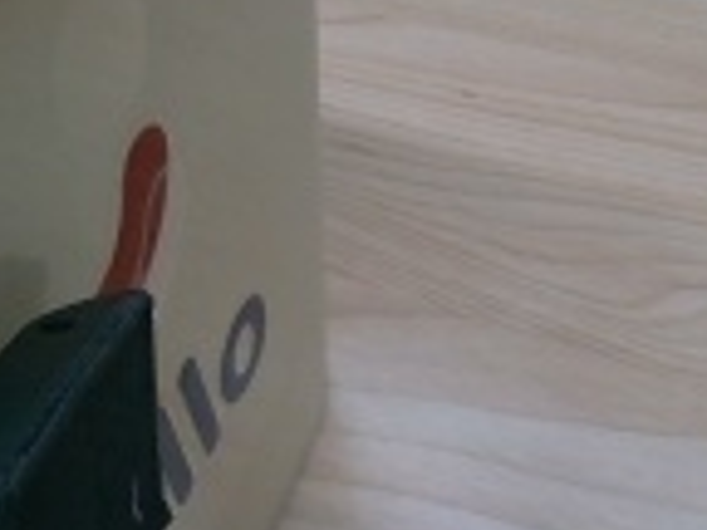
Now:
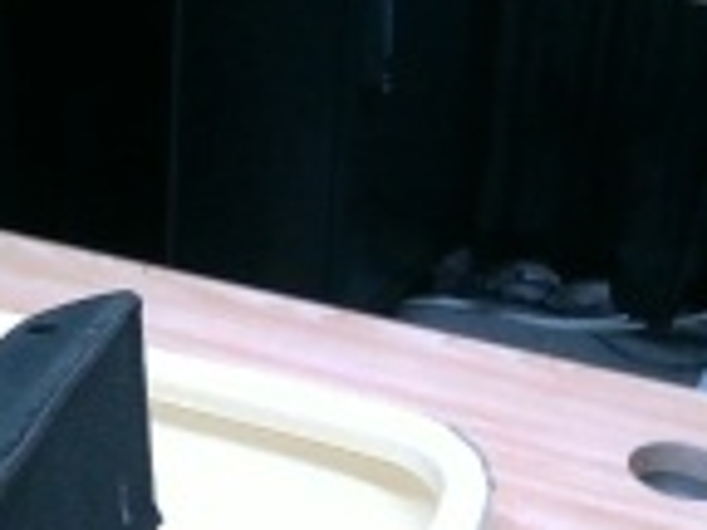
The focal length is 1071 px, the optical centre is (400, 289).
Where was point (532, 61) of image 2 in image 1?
out of view
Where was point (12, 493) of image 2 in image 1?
on the gripper
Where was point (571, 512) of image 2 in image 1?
out of view
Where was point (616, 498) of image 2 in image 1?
out of view
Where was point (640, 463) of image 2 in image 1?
out of view
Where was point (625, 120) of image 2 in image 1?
out of view
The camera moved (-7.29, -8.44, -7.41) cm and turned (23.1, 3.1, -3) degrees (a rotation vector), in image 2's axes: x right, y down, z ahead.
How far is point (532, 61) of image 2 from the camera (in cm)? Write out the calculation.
Same point in image 1: out of view, so can't triangulate
Depth ≈ 216.3 cm
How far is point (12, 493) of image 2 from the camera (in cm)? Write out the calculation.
Same point in image 1: it moves with the camera, so can't triangulate
Depth ≈ 6.8 cm
